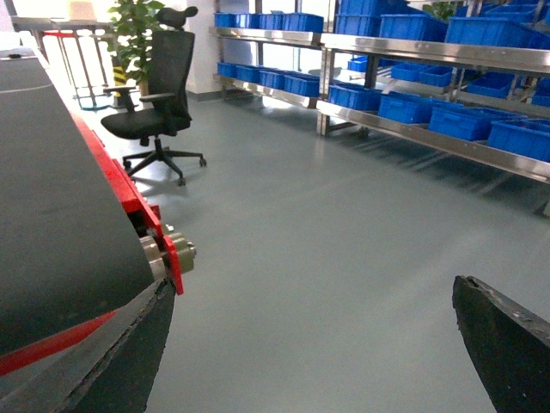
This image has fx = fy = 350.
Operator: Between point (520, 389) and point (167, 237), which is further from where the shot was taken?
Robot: Point (167, 237).
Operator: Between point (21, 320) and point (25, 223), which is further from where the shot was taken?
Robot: Point (25, 223).
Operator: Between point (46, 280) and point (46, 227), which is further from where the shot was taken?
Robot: Point (46, 227).
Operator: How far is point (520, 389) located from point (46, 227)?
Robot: About 0.601 m.
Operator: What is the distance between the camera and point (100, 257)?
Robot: About 0.463 m.
